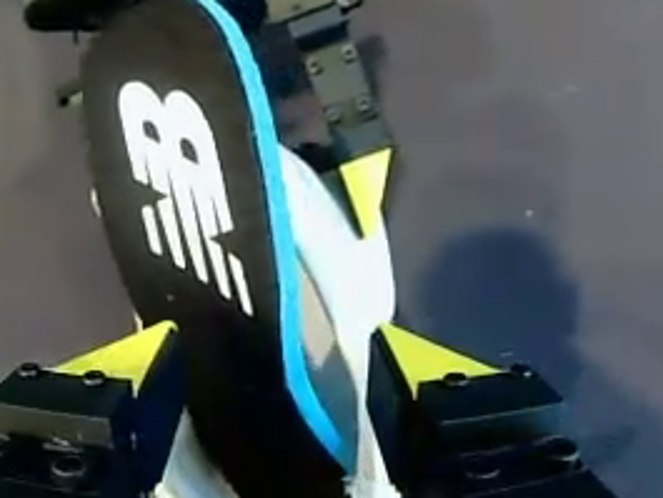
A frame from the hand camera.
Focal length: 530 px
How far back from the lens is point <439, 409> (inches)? 3.3 inches
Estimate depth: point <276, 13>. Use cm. 17.3 centimeters
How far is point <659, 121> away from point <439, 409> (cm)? 20.0 centimeters
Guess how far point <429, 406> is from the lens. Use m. 0.086 meters
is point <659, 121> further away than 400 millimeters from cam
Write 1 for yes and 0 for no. 0
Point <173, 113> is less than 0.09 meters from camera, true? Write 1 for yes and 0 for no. 0
